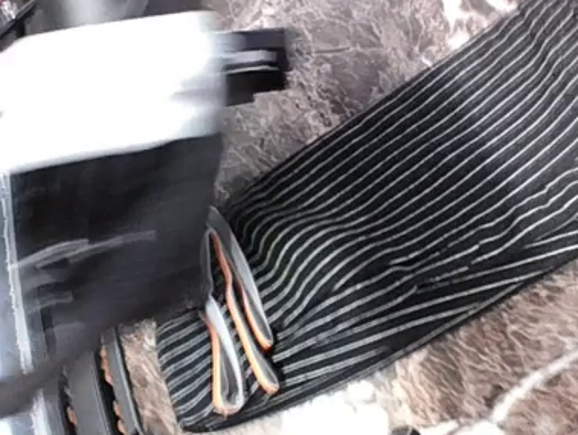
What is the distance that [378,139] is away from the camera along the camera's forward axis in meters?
0.207

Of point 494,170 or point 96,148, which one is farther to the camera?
point 494,170

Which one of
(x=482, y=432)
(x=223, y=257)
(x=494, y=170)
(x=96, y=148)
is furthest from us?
(x=223, y=257)

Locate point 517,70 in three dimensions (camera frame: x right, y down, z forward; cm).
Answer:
(9.2, -5.8, 19.1)

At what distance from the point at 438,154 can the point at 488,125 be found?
0.076 feet

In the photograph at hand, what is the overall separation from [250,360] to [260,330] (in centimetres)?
1.2

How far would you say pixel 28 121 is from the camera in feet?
0.278

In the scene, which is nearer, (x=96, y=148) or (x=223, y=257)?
(x=96, y=148)

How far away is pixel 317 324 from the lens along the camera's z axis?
7.54 inches

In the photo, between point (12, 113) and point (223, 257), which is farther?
point (223, 257)

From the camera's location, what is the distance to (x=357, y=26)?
229 millimetres

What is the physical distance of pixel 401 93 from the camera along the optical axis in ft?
0.686

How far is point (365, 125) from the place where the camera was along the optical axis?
211 mm

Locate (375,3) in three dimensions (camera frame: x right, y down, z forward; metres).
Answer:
(0.041, -0.100, 0.229)

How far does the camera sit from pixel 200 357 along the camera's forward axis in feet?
0.663

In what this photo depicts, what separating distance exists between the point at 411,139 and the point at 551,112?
0.057 meters

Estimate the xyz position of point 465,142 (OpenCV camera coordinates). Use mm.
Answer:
(68, -28, 191)

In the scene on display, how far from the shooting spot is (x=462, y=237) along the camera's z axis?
0.181m

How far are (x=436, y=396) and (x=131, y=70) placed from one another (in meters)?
0.145

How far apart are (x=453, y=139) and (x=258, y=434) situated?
137 millimetres

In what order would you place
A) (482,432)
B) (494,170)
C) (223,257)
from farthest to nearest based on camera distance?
(223,257)
(494,170)
(482,432)

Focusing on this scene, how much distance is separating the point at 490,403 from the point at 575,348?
35 mm

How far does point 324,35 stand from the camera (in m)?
0.234
